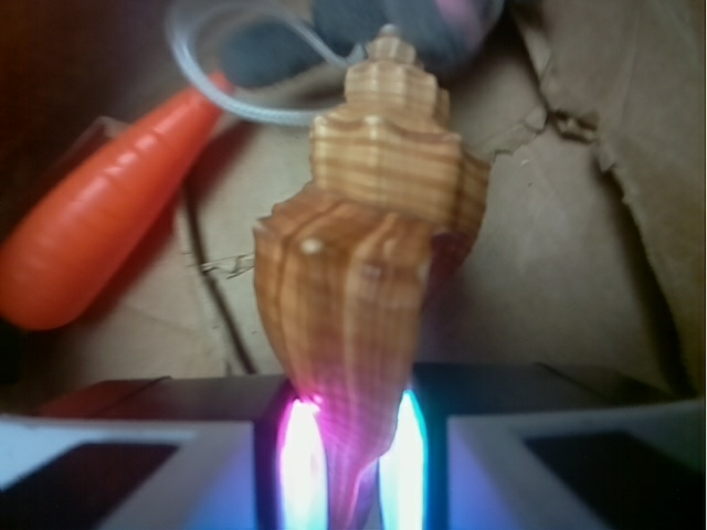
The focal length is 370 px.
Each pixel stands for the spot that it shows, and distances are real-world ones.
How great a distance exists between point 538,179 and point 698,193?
0.138ft

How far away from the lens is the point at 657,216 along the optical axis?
8.1cm

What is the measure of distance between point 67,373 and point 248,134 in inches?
4.02

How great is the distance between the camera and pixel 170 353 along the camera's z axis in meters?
0.112

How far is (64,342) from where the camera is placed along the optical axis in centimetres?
12.0

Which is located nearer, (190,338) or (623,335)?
(623,335)

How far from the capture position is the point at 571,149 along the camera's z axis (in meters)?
0.089

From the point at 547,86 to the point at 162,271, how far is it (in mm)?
119

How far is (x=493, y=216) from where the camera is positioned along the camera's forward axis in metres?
0.094

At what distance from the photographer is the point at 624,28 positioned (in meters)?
0.086

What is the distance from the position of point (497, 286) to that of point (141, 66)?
130 millimetres

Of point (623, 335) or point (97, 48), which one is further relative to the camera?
point (97, 48)

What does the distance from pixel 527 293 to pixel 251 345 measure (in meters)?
0.076

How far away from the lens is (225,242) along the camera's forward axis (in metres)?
0.108

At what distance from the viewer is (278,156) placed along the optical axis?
4.18 inches

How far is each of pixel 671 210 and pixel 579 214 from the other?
0.022m

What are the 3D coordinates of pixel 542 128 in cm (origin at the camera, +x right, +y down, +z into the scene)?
(5.3, -3.6, 9.0)

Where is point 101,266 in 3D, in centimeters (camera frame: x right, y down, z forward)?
(-6.7, -0.1, 10.0)

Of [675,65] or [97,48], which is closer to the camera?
[675,65]

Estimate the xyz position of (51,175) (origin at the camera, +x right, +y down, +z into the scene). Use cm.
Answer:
(-9.2, -3.1, 11.1)

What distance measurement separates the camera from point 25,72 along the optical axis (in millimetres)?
104
